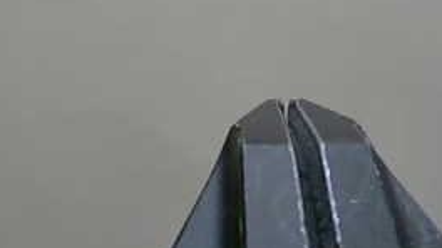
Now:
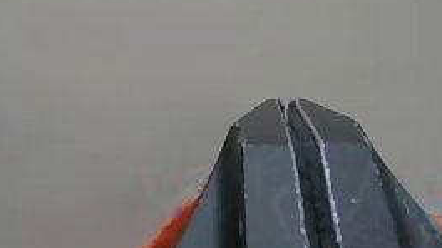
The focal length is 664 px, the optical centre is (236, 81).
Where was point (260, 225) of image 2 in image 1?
on the gripper
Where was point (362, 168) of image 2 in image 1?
on the gripper
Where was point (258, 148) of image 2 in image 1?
on the gripper
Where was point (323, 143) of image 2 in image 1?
on the gripper
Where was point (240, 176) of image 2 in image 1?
on the gripper
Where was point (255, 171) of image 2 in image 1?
on the gripper
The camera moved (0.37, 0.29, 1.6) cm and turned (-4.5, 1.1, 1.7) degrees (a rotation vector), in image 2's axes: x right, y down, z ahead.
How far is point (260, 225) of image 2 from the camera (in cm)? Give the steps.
Match in image 1: it moves with the camera, so can't triangulate
Depth ≈ 6.4 cm
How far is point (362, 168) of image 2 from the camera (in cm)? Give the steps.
Match in image 1: it moves with the camera, so can't triangulate
Depth ≈ 7.1 cm
